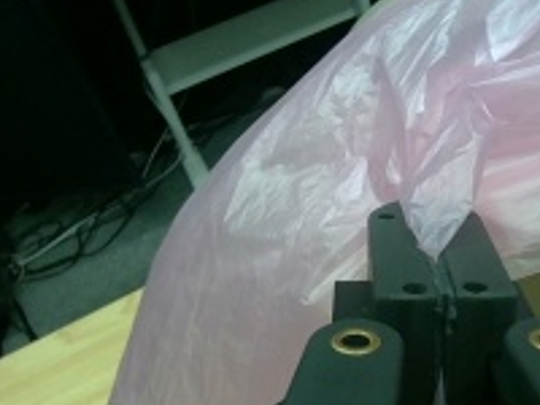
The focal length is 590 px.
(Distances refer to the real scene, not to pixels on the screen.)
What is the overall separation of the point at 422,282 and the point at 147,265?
5.438 feet

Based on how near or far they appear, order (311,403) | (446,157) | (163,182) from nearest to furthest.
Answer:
(311,403), (446,157), (163,182)

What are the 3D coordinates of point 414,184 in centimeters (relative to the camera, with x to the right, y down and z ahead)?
(3.1, -0.4, 12.2)

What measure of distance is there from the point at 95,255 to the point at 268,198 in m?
1.750

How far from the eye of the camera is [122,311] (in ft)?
1.542

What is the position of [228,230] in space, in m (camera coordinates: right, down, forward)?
(-0.010, 0.007, 0.151)

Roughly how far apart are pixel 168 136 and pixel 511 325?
2.067 meters

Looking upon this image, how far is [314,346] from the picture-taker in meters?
0.073

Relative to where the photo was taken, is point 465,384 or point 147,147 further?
point 147,147

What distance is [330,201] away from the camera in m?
0.137

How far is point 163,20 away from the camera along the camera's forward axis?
202.4 centimetres

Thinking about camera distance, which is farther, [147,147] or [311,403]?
[147,147]

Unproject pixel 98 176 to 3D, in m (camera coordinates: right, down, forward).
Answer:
(-0.494, -0.071, 1.852)

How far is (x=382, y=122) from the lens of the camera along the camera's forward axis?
0.472 ft

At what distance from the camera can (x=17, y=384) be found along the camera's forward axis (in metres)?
0.442

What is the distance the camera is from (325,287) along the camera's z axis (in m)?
0.124

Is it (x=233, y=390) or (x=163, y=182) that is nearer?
(x=233, y=390)

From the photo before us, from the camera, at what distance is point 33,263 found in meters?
1.881

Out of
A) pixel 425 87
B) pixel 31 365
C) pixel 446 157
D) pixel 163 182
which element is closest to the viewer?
pixel 446 157

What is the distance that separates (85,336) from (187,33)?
1.747 m

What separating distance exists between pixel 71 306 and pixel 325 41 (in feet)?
4.385

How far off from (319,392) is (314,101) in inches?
4.30

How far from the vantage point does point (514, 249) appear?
11.1 cm
